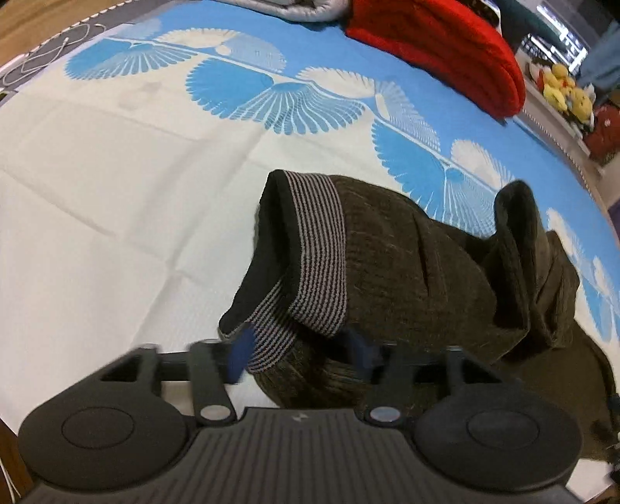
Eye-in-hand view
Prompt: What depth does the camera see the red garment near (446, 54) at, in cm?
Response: Estimated at 57.1 cm.

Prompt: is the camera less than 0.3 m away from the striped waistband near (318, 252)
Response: Yes.

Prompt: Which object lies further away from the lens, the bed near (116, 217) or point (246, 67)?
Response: Farther: point (246, 67)

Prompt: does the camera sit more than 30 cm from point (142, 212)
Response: No.

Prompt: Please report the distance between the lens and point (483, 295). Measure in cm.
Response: About 23.7 cm.

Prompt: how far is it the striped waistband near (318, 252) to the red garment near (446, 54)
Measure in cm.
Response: Straight line: 77.6 cm.

